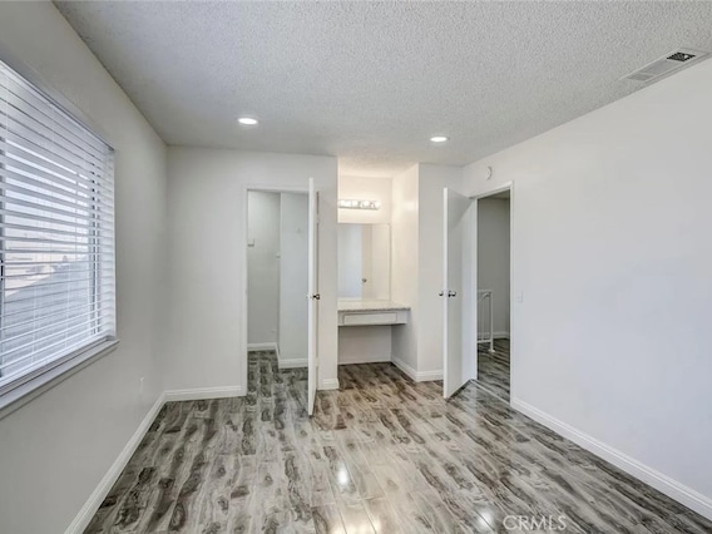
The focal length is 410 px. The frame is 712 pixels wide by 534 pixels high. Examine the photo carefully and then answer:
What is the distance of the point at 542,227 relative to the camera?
346cm

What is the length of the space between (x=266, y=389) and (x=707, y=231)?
3876 millimetres

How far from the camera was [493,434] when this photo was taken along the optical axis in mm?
3206

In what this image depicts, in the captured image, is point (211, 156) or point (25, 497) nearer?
point (25, 497)

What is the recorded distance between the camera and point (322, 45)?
2.09 m

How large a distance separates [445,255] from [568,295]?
4.05 ft

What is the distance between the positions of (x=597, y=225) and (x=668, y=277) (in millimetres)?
638

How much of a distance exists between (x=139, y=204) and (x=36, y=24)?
1.54 metres

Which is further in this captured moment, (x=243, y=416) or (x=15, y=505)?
(x=243, y=416)

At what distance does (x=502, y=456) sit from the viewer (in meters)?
2.83

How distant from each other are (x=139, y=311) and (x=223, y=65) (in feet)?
6.13

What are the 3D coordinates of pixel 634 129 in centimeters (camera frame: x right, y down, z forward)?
(178, -88, 260)

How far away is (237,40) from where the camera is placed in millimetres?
2058

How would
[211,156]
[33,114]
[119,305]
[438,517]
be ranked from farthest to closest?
1. [211,156]
2. [119,305]
3. [438,517]
4. [33,114]

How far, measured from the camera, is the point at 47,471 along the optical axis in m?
1.73

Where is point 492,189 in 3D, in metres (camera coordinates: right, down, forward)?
(1.39, -0.79, 4.19)

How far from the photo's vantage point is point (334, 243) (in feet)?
14.3

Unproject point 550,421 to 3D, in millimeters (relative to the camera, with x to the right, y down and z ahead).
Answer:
(1575, 1250, 3298)

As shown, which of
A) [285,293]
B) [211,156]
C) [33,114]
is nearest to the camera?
[33,114]

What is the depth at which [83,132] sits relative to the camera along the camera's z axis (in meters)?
2.22

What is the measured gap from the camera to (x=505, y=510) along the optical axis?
7.27ft

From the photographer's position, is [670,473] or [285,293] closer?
[670,473]

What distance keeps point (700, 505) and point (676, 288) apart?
1168mm
